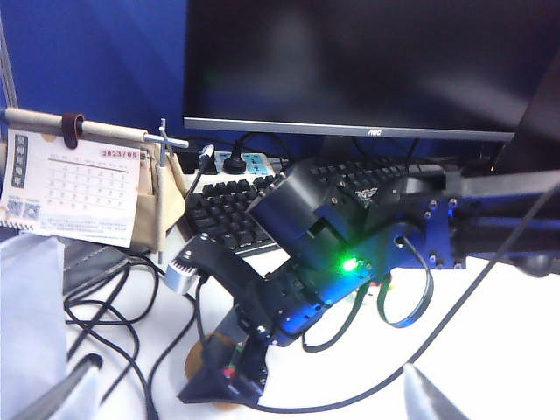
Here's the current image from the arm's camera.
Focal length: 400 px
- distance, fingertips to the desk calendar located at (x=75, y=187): 16.8 inches
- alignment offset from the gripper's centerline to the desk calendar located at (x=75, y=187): left by 9.1 inches / down by 4.5 inches
